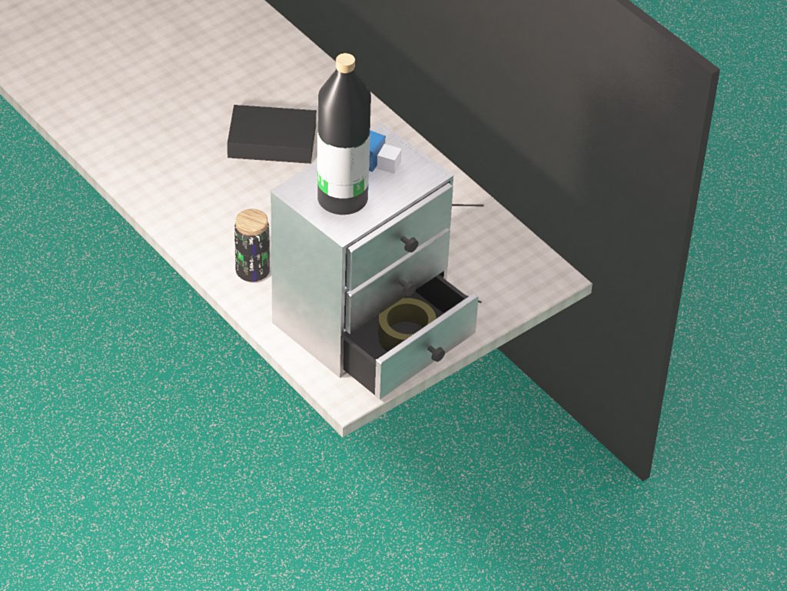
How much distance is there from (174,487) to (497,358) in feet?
2.626

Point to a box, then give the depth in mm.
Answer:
(271,134), 4554 mm

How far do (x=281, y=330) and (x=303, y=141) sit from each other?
1.548 ft

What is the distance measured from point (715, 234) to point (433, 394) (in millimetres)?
857

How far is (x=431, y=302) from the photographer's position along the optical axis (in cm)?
428.7

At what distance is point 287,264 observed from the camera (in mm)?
4106

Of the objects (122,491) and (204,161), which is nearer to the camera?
(204,161)

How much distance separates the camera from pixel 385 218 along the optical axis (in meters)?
3.982

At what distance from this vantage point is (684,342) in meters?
5.278

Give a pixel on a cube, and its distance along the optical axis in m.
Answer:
(389, 158), 4.039 m

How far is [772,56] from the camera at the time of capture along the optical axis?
19.629 feet

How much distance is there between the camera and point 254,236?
13.915ft

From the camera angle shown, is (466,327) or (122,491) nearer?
(466,327)

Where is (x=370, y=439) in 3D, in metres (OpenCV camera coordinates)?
(-0.049, 0.313, 5.050)

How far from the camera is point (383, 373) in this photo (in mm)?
4081

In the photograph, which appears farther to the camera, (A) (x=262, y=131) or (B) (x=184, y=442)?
(B) (x=184, y=442)

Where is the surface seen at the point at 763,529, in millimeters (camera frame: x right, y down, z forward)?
(783, 493, 4913)

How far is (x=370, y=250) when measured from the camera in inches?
156.61

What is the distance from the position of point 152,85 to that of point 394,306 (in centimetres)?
82.1
